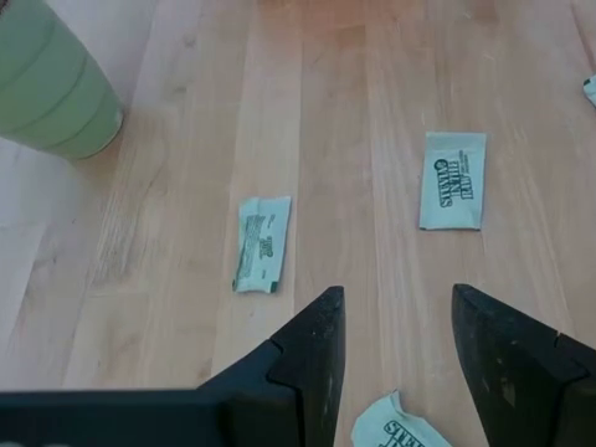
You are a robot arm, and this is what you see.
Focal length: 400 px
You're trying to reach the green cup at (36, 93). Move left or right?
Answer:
left
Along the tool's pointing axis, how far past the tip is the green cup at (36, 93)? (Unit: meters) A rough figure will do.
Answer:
0.15 meters
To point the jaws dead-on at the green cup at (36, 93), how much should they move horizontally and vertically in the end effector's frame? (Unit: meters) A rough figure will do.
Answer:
0.20 meters left, 0.05 meters up
